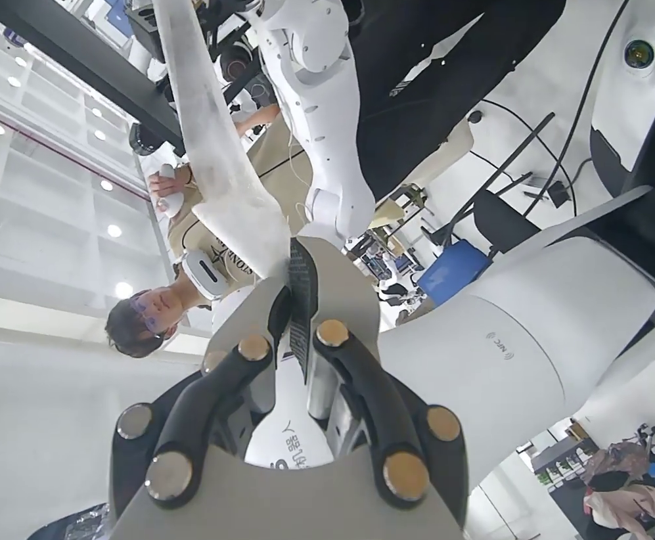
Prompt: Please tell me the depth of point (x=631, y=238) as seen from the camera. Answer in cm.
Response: ~48.6 cm

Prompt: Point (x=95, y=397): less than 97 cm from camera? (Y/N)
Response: N

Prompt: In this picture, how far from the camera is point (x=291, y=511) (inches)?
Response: ~2.1 in

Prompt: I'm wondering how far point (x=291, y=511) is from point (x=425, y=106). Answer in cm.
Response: ~76.9 cm

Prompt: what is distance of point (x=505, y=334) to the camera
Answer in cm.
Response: ~40.9 cm

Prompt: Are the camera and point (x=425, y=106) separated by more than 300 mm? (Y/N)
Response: Y

